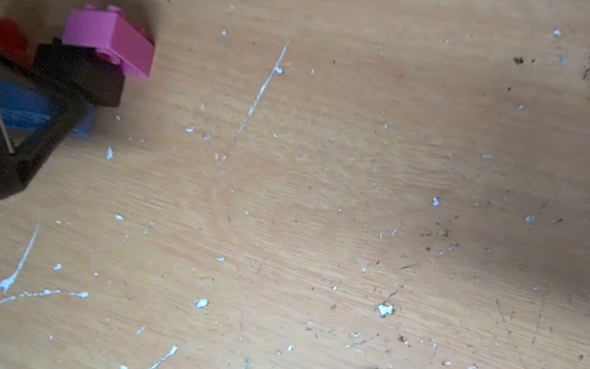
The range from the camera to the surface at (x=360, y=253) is 23.1 centimetres.
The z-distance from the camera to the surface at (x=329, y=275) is 23.3 centimetres.
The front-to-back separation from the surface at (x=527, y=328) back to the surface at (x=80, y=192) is 10.9 centimetres.
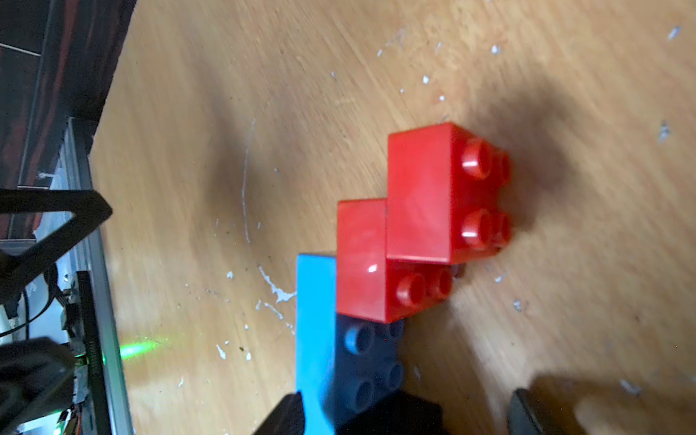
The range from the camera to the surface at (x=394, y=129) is 12.3 centimetres.
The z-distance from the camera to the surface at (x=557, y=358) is 8.2 centimetres.
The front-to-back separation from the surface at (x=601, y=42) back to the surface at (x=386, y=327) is 3.3 centimetres.
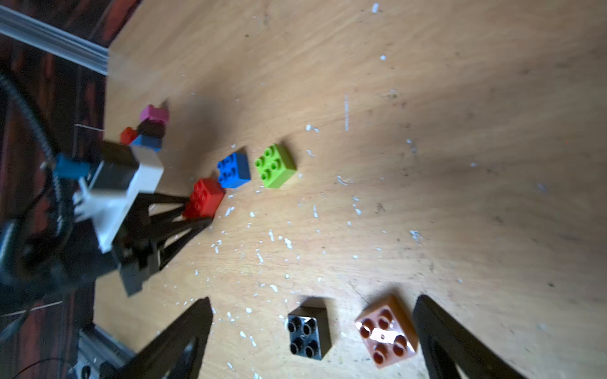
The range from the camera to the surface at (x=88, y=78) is 62.4 centimetres.
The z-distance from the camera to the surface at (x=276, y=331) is 22.3 centimetres.
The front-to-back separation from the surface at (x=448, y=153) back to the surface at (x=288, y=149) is 7.9 centimetres.
